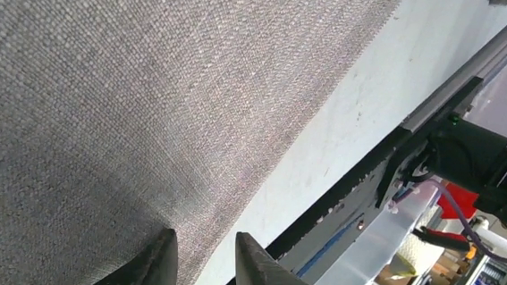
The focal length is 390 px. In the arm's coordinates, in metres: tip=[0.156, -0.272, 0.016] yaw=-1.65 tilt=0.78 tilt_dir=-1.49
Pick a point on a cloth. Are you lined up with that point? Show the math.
Cloth: at (63, 114)
Spot straight below the gripper: (183, 226)
Error right in the image ≈ -0.035 m
Error up in the image ≈ 0.068 m
Image right, in the arm's axes = (cos(yaw), sin(yaw)) = (cos(-1.65), sin(-1.65)) = (-0.079, -0.997)
Image up, in the arm's axes = (-sin(yaw), cos(yaw)) = (0.997, -0.079)
Move = error right × image right + error up × image up = -0.035 × (-0.079, -0.997) + 0.068 × (0.997, -0.079) = (0.071, 0.030) m
Target = tip + move = (0.156, -0.272) + (0.071, 0.030) = (0.227, -0.242) m
Length of the move = √(0.071² + 0.030²) = 0.077 m
Lined up (within 0.02 m)? 0.077 ≥ 0.02, so no
